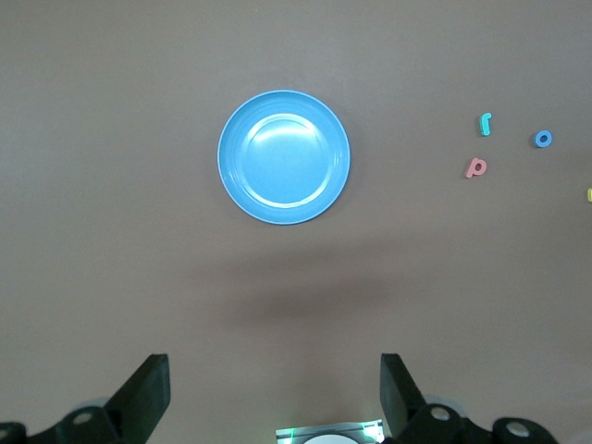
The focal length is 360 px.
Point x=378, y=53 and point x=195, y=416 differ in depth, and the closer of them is point x=378, y=53.
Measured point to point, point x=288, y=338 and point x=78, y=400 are 405 millimeters apart.
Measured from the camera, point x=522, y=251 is 582 millimeters away.
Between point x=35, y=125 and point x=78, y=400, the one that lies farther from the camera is point x=78, y=400.
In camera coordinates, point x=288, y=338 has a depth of 617 millimeters.
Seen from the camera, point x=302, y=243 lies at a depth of 585 millimeters.
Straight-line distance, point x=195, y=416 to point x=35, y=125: 561 millimeters.
